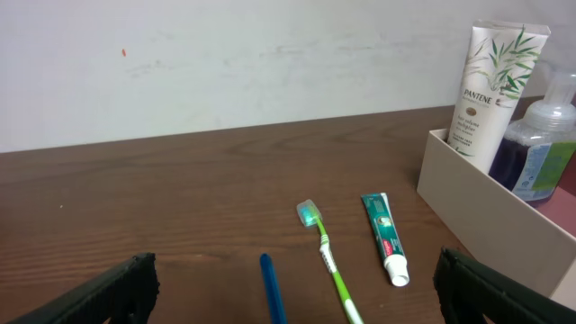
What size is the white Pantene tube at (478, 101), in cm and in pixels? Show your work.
Real size ≈ 12.9 cm
Edge pixels: (457, 150), (514, 23)
Size in pixels = √((514 − 457)² + (150 − 23)²) = 139 px
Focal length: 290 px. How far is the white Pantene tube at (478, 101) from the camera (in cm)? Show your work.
Depth = focal length × real size / size in pixels = 290 × 12.9 / 139 = 26.9 cm
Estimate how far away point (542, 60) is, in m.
0.641
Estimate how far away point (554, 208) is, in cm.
35.4
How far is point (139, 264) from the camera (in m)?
0.086
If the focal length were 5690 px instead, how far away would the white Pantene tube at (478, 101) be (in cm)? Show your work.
Depth = focal length × real size / size in pixels = 5690 × 12.9 / 139 = 528.1 cm
